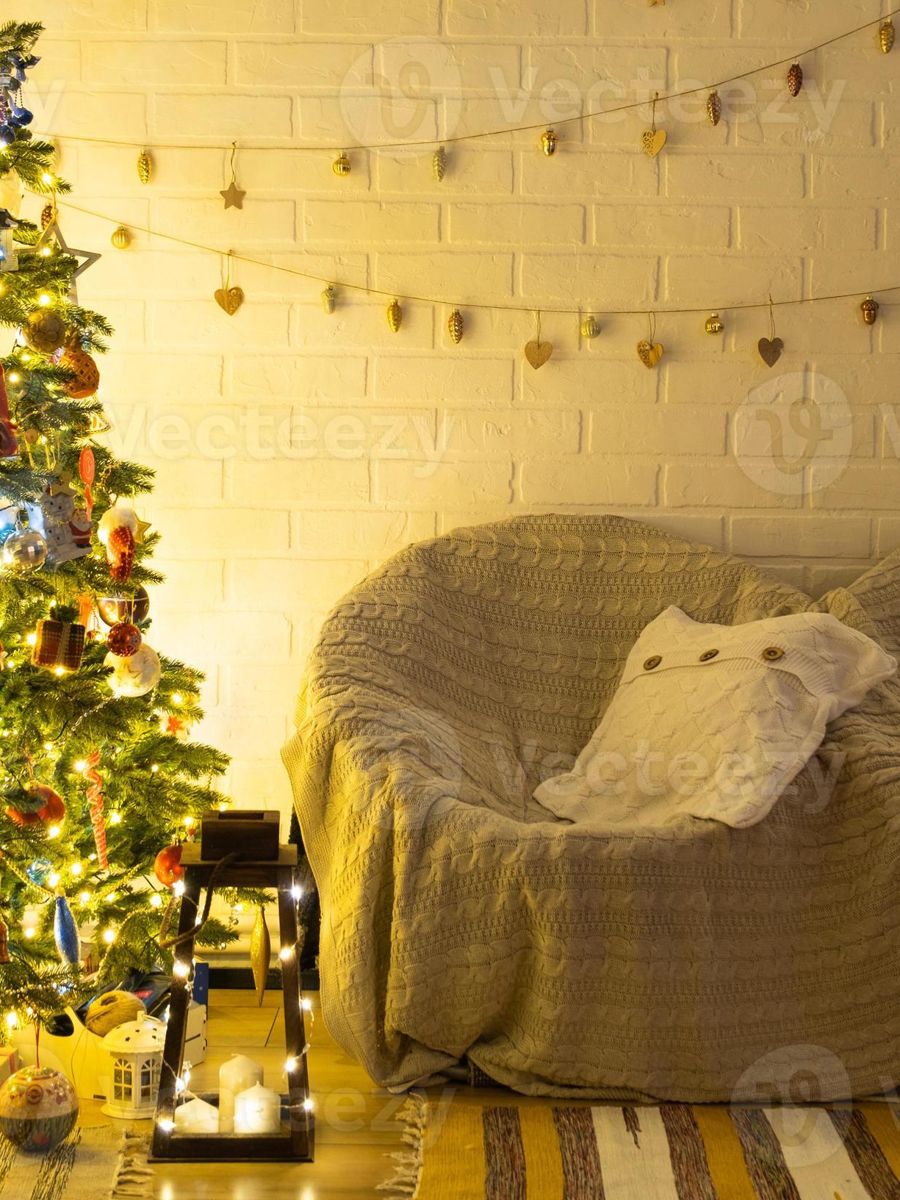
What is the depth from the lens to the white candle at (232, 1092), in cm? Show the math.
Edges: (244, 1055), (244, 1134)
Physical size across the line of sight ≈ 10.5 cm
Apparent size = 1134 − 1055 = 79 px
Focal length ≈ 1610 px
Distance from the camera = focal length × physical size ÷ apparent size = 1610 × 10.5 ÷ 79 = 214.0 cm
